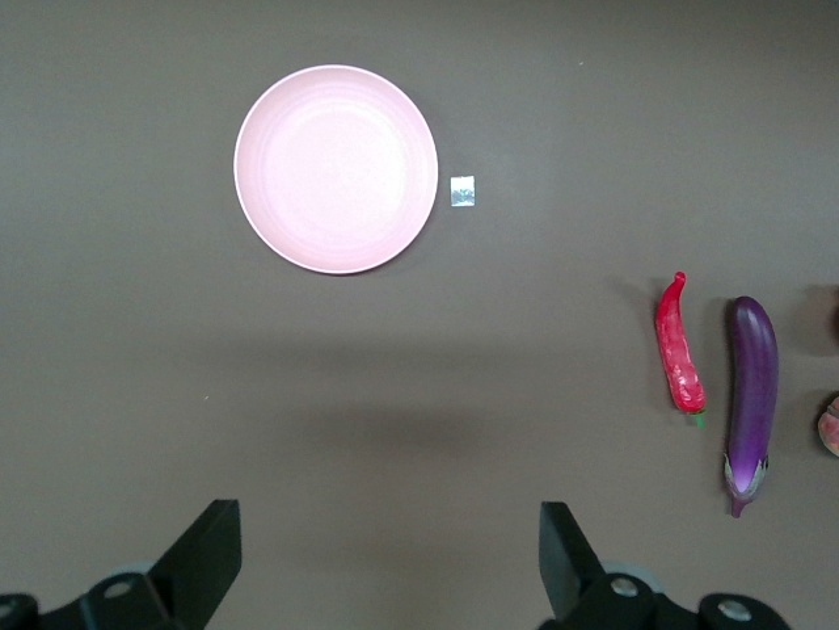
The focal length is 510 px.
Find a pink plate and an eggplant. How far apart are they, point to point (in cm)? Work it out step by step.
Pink plate: at (336, 156), depth: about 51.3 cm
Eggplant: at (753, 335), depth: about 52.8 cm
Gap in the image plane: about 47.0 cm
Depth gap = 52.8 - 51.3 = 1.5 cm
Straight-line distance = sqrt(gap in the image plane^2 + depth gap^2) = sqrt(47.0^2 + 1.5^2) = 47.0 cm
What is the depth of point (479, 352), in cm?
54.8
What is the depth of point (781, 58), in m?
0.520
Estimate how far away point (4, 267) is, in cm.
52.0
